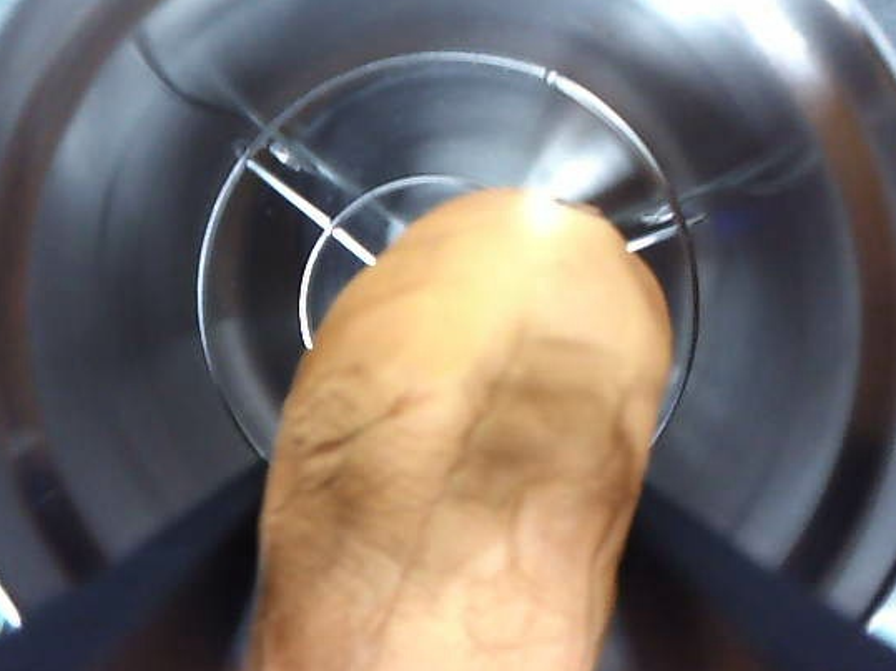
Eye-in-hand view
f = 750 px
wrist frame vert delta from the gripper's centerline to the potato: up 2.7 cm
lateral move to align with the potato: right 0.2 cm
